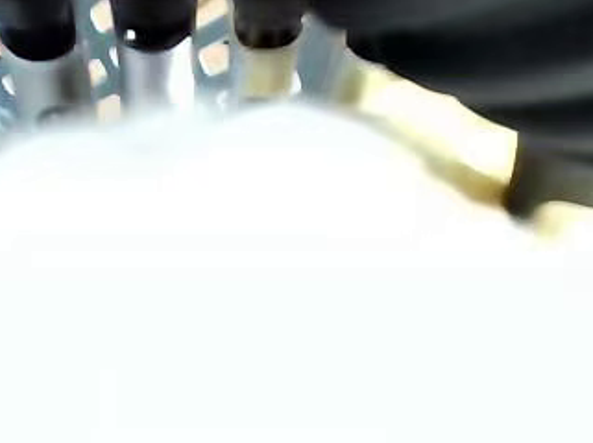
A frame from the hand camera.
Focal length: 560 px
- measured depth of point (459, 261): 0.10m
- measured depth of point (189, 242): 0.07m
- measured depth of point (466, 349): 0.08m
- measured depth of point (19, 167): 0.08m
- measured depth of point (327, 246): 0.08m
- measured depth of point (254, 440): 0.07m
